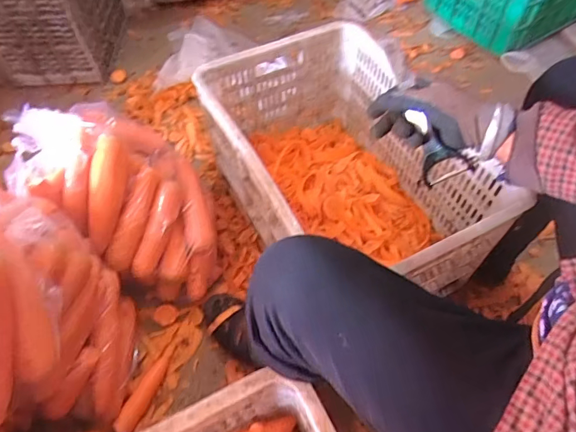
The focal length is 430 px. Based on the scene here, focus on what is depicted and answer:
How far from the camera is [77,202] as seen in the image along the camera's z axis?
0.678 metres

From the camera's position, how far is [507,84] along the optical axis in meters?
1.155

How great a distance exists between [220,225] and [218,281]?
0.437ft

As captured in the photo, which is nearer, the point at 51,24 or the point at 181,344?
the point at 181,344

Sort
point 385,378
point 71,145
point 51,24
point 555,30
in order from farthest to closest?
1. point 555,30
2. point 51,24
3. point 71,145
4. point 385,378

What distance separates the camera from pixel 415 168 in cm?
85.8

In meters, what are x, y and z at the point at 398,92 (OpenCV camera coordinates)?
(0.134, -0.150, 0.522)

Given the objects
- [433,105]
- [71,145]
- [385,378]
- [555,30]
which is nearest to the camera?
[385,378]

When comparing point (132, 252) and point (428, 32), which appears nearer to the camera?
point (132, 252)

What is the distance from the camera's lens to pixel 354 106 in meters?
0.986

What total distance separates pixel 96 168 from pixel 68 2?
0.592 metres

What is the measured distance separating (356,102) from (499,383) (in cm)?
70.1

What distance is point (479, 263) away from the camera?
746 millimetres

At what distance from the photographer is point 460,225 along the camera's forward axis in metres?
0.804

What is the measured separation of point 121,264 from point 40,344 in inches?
8.74

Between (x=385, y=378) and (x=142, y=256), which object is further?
(x=142, y=256)

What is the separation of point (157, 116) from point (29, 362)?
0.737 m

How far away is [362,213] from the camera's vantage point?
83.7cm

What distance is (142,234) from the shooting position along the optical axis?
73.2 centimetres

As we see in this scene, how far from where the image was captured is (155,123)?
1097mm

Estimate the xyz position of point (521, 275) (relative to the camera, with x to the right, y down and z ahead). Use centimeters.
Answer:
(45.8, 11.6, 84.5)

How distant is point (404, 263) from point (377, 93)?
464mm

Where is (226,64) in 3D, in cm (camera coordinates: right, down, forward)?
(-11.7, -28.7, 81.7)
